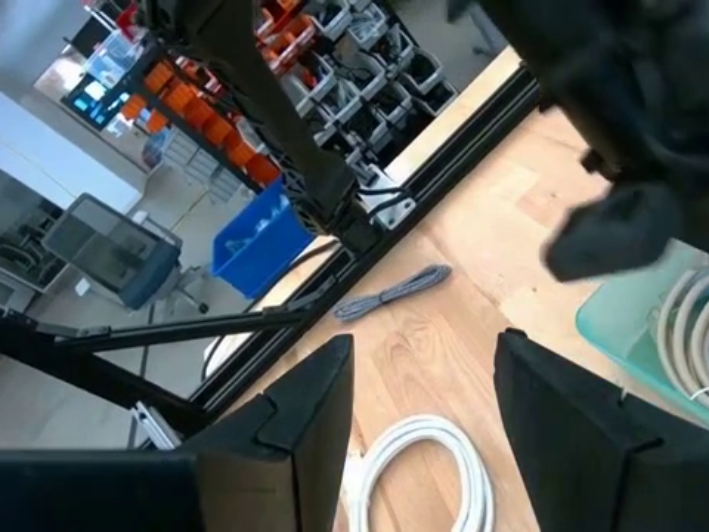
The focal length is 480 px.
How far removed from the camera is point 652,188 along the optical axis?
0.644 ft

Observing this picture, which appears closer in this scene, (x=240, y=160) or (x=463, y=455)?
(x=463, y=455)

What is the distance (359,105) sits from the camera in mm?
2153

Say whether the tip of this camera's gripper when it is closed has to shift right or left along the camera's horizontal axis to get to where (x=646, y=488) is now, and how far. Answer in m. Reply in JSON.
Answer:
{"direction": "right", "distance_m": 0.018}

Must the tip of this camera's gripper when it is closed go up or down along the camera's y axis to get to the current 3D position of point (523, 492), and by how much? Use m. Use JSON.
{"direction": "down", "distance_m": 0.149}

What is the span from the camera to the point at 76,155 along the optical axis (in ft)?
16.43

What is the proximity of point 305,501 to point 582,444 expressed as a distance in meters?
0.04

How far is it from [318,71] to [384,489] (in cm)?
200.8

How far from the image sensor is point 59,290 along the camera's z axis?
5.21 meters

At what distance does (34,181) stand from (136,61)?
3463 mm

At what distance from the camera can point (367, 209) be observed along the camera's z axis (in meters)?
0.70

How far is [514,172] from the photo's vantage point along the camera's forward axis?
570mm

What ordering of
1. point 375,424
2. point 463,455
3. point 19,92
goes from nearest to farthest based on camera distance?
point 463,455
point 375,424
point 19,92

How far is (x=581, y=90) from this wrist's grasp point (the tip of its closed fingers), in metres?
0.17

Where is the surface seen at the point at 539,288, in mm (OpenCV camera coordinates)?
(175, 22, 444)

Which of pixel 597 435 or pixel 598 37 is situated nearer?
pixel 597 435

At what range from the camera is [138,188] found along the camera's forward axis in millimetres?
5284

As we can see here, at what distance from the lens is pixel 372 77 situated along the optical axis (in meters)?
2.14

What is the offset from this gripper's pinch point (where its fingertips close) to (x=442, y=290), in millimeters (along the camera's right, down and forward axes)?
(84, 8, 426)

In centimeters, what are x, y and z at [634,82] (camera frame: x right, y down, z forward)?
(12.4, -8.1, 20.5)

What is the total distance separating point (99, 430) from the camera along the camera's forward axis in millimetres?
3072

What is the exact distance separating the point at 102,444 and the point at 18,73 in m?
3.75

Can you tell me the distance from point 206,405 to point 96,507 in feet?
2.36

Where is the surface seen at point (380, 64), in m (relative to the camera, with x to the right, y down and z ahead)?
(0.116, -0.893, 2.117)

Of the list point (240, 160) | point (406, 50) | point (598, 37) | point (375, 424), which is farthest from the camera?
point (240, 160)

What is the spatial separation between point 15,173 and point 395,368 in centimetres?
570.4

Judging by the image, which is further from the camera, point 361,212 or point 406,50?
point 406,50
